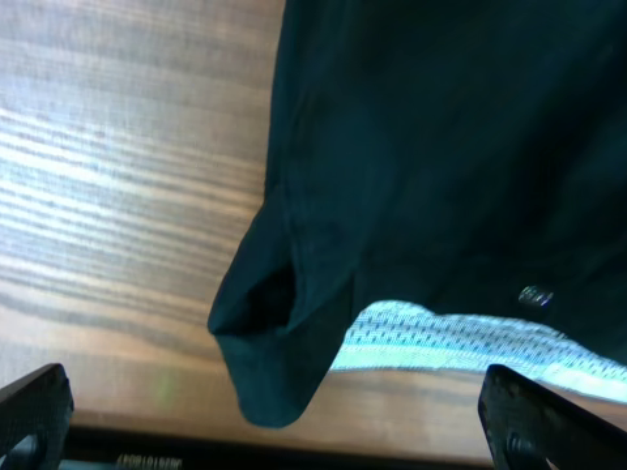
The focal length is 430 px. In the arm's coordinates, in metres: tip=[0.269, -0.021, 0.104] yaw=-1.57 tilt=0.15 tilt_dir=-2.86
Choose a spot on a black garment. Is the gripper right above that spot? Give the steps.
Black garment: pixel (482, 156)
Spot straight below the gripper: (267, 165)
Offset right in the image ≈ 0.095 m
Offset up in the image ≈ 0.006 m
Image right, in the arm's axes = (cos(yaw), sin(yaw)) = (cos(-1.57), sin(-1.57)) = (0.001, -1.000)
Image up, in the arm's axes = (-sin(yaw), cos(yaw)) = (1.000, 0.001)
Move = offset right × image right + offset up × image up = 0.095 × (0.001, -1.000) + 0.006 × (1.000, 0.001) = (0.006, -0.095) m
Goal = tip + move = (0.269, -0.021) + (0.006, -0.095) = (0.275, -0.116) m
Distance to move = √(0.006² + (-0.095)²) = 0.095 m
Lined up (within 0.02 m)? 0.095 ≥ 0.02, so no
